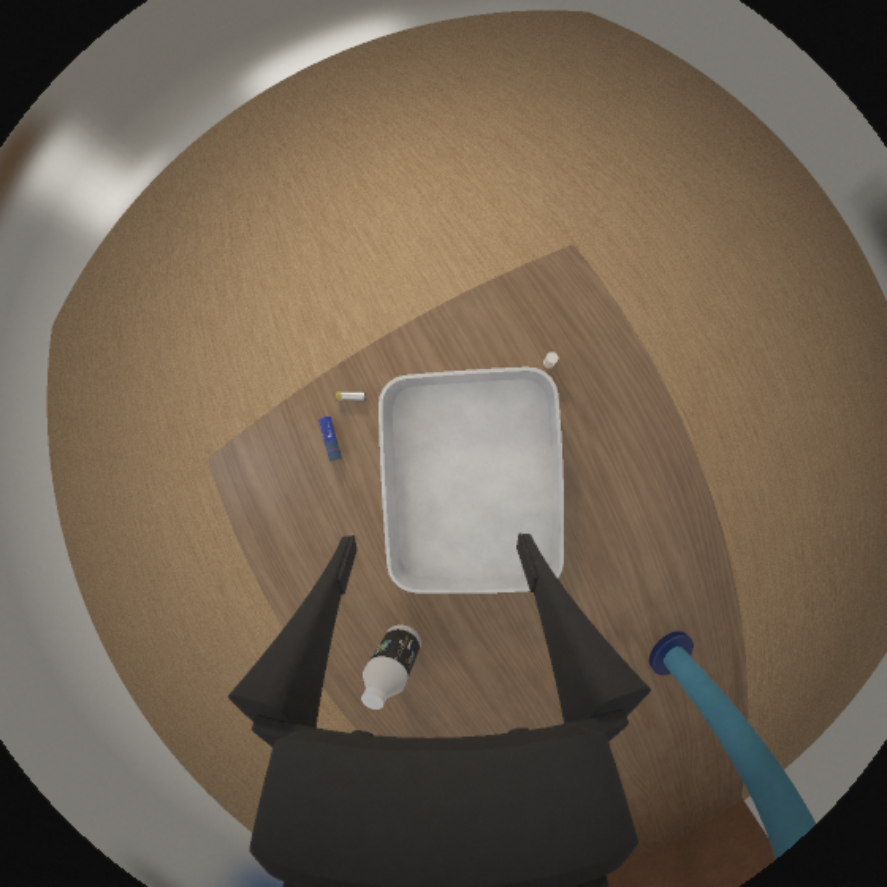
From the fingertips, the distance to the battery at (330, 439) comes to 39.1 centimeters.
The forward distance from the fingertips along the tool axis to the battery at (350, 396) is 37.3 centimeters.
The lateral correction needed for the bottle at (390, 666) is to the left.
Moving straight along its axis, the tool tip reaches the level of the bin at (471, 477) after 30.6 centimeters.
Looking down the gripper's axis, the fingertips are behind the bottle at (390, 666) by 11.5 centimeters.
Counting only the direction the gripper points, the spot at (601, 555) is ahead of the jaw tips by 22.9 centimeters.
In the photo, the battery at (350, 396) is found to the left of the gripper.
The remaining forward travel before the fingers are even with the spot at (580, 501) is 27.0 centimeters.
